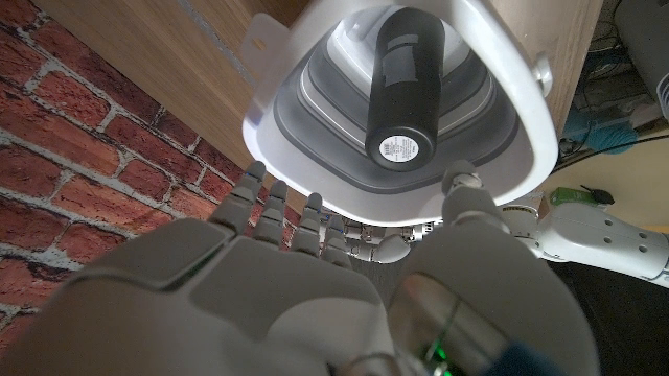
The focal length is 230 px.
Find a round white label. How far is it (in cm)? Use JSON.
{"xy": [398, 147], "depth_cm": 23.1}
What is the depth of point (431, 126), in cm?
21.5
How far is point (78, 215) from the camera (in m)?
0.413
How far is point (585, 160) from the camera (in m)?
1.079
